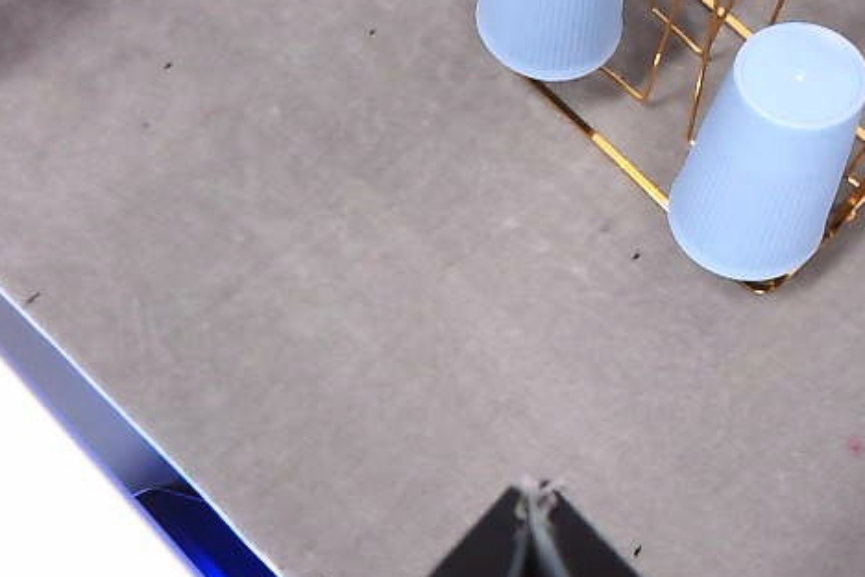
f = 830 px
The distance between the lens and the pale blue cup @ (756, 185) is fifteen inches.
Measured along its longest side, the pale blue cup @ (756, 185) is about five inches.
